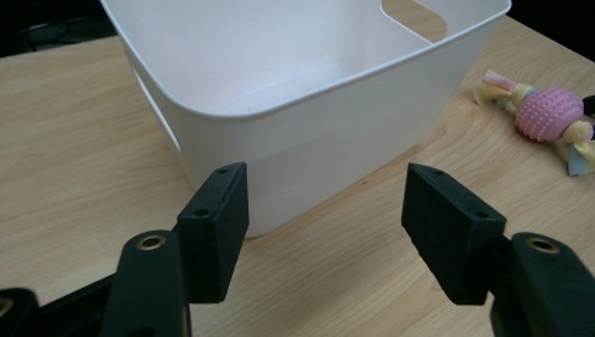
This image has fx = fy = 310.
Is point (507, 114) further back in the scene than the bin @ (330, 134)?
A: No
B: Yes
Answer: B
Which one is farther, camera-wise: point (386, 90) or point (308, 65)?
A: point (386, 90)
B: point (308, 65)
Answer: B
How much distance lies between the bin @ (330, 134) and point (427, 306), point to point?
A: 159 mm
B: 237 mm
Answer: A
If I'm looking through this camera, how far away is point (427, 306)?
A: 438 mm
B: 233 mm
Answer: B
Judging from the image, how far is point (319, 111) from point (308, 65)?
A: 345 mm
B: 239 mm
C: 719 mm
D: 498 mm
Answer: B
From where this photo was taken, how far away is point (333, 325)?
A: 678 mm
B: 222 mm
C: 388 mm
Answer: B
